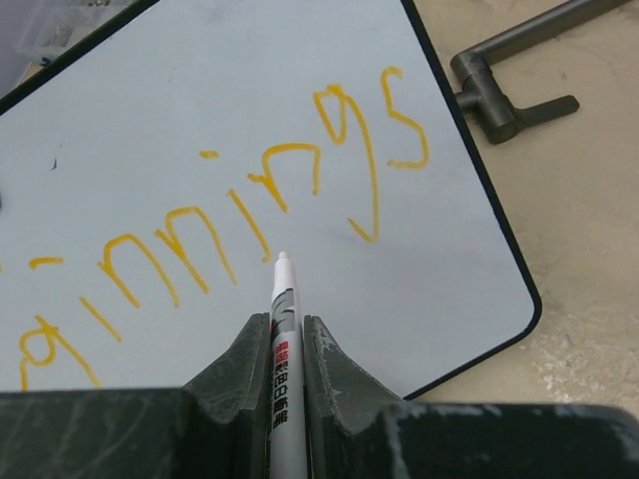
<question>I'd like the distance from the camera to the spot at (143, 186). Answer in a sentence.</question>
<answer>The spot at (143, 186) has a depth from the camera of 24 centimeters.</answer>
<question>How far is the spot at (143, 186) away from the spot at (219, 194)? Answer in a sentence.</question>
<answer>Measured in 3D, the distance from the spot at (143, 186) to the spot at (219, 194) is 4 centimeters.</answer>
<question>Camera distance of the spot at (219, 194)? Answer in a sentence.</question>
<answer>From where the picture was taken, the spot at (219, 194) is about 25 centimeters away.</answer>
